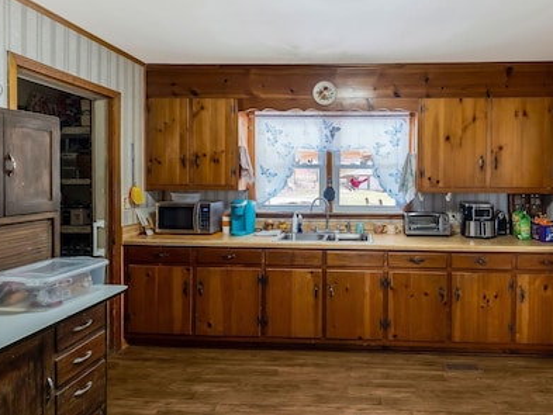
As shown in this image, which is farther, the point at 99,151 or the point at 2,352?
the point at 99,151

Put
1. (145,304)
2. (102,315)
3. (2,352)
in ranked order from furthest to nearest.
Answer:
(145,304) → (102,315) → (2,352)

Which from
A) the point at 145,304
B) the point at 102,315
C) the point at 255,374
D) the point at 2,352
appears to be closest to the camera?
the point at 2,352

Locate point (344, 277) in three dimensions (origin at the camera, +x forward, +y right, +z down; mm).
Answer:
(3262, 566, 568)

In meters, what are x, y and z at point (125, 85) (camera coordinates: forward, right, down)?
(3.59, -1.24, -1.05)

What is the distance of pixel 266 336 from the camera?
3442 millimetres

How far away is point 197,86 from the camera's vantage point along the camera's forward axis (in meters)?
3.76

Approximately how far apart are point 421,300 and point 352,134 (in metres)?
1.65

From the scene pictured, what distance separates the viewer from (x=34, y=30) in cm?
265

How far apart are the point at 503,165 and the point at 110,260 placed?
341cm

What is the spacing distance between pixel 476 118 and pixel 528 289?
147 centimetres

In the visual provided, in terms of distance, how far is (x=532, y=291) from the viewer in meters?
2.95

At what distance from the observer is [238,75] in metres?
3.67

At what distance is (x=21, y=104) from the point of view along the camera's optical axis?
3.95 metres

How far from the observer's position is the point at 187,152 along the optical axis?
3.82 meters

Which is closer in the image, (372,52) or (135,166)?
(372,52)

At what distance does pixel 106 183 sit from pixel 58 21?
4.08 feet

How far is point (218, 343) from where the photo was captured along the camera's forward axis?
11.7 ft

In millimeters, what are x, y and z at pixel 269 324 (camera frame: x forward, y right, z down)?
(3422, -32, 953)

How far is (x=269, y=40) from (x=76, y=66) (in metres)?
1.35

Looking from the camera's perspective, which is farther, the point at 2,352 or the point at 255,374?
the point at 255,374

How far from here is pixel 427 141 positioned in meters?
3.36

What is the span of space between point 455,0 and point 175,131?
2624mm
